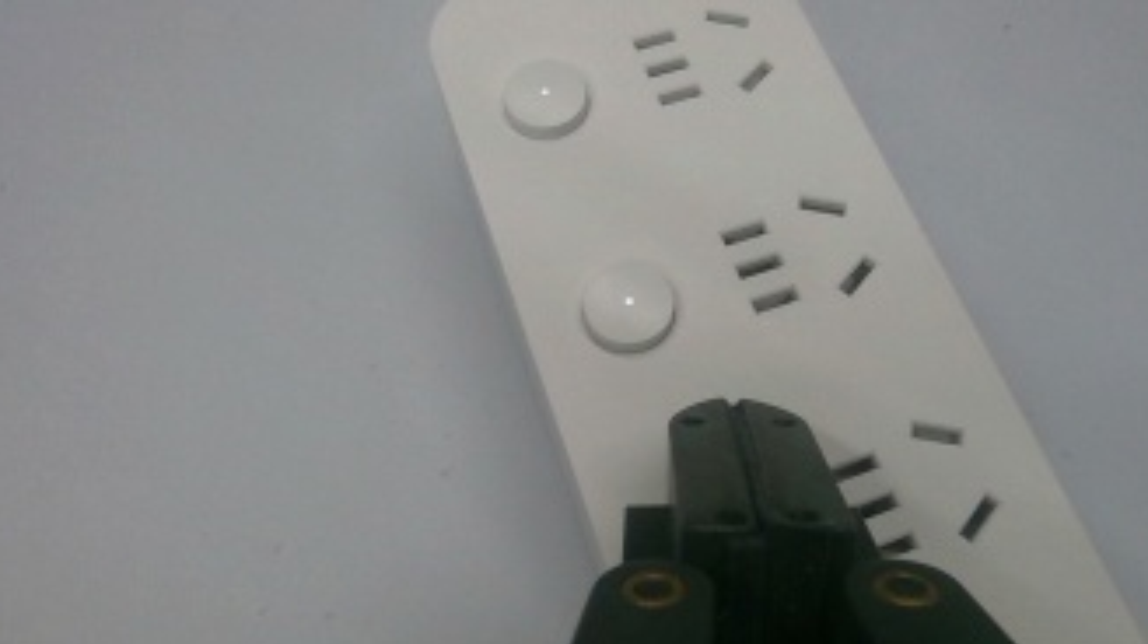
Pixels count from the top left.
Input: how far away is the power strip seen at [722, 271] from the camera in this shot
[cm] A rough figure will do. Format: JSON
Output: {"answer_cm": 12}
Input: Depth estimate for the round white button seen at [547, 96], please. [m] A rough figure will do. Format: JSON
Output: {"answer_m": 0.13}
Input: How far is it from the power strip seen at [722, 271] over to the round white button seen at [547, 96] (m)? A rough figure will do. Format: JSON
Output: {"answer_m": 0.04}
